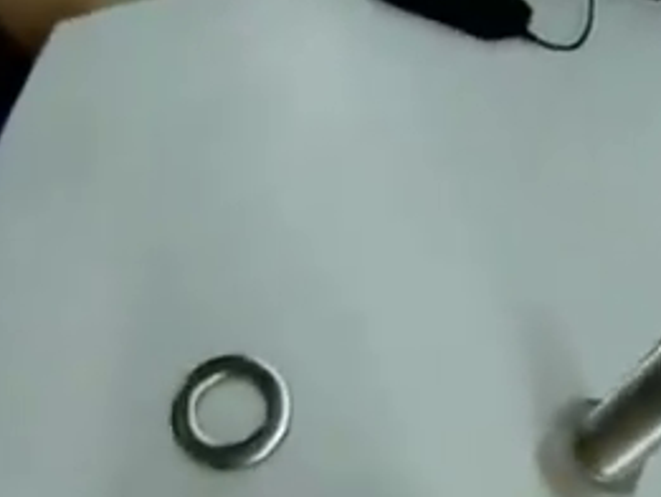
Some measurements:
Input: Check which of the surface at 434,292 and the surface at 568,414 is farther from the camera.
Output: the surface at 434,292
Input: Taking depth into account, what's the distance between the surface at 568,414 and the surface at 64,490?
Output: around 156 mm
Input: Which is closer to where the photo was taken from, the surface at 132,353 or the surface at 340,452?
Output: the surface at 340,452
Input: Judging from the image, how far is the surface at 340,452 from the surface at 201,6?
Output: around 316 mm
Input: Compute the depth of the surface at 201,6 in camera coordinates.
Output: around 340 mm
Input: Tell me the distance from the camera to the surface at 401,358.
Output: around 161 mm
